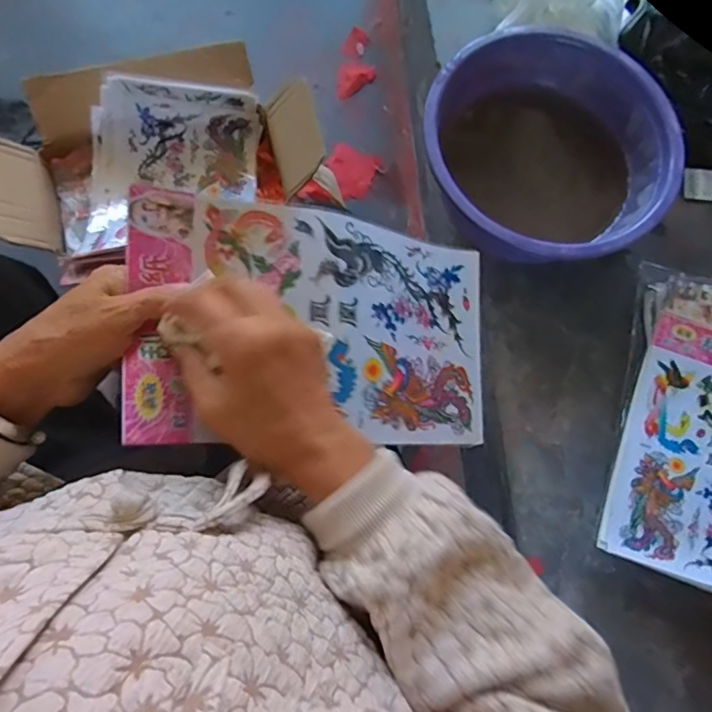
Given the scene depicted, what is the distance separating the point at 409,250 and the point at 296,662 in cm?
30.5

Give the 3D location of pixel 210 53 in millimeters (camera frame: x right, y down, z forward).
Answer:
(-185, -383, 669)

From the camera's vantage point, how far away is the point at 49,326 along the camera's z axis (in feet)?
0.96

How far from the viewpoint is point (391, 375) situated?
383 mm

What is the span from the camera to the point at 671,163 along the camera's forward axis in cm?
60.7

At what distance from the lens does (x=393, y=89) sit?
929mm

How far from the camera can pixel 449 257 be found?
44.7 centimetres

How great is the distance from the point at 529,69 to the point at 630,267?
277mm

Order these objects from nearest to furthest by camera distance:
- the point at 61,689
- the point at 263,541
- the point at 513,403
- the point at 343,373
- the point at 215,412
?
the point at 61,689 < the point at 263,541 < the point at 215,412 < the point at 343,373 < the point at 513,403

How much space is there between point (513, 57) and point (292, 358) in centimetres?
54.1

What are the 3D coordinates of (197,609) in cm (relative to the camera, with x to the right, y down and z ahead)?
(-5.7, 9.1, 18.8)

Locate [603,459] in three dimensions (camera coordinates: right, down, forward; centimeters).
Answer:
(28.5, 11.9, 60.8)

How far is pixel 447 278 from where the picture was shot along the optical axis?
0.44m

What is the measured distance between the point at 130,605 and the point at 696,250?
0.76 meters

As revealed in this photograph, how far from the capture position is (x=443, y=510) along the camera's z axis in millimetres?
279

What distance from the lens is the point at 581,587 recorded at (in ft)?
1.87

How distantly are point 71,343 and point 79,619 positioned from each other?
16.7 cm

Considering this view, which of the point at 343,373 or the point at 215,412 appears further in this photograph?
the point at 343,373

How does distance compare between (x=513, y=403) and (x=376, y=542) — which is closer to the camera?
(x=376, y=542)

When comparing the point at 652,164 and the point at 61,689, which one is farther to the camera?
the point at 652,164

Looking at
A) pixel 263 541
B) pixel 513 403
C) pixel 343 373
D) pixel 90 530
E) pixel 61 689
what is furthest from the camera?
pixel 513 403

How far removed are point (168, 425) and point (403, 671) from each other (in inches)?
7.27

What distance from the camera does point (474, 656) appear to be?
0.829 ft
